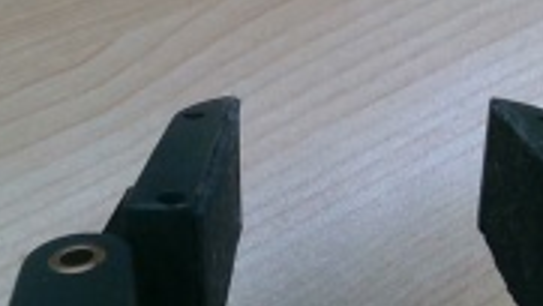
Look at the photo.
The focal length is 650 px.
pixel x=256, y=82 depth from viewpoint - 177 millimeters.
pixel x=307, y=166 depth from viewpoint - 163 millimeters.
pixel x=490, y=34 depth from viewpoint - 179 millimeters.
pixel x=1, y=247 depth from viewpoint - 158 millimeters.
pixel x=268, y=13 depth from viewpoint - 189 millimeters.
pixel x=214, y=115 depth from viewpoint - 100 millimeters.
